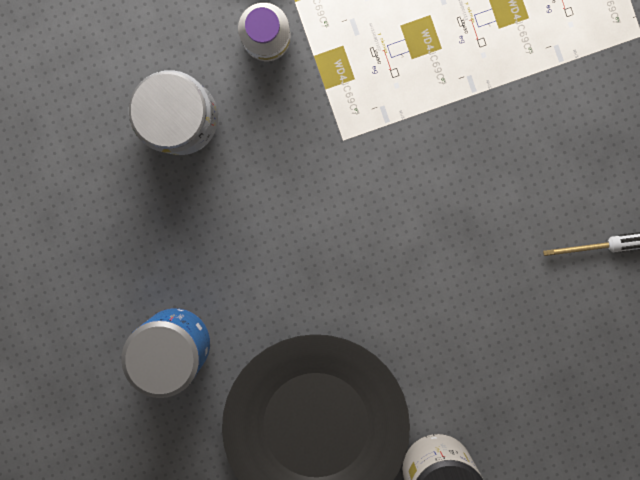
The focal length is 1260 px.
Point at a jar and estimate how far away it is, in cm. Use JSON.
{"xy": [173, 113], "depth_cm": 107.6}
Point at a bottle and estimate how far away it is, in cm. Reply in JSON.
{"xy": [264, 31], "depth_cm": 109.0}
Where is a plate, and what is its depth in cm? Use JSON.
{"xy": [315, 414], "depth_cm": 119.2}
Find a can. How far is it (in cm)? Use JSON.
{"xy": [165, 353], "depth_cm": 107.1}
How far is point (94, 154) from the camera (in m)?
1.186
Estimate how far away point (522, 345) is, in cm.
119.3
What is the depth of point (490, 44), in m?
1.181
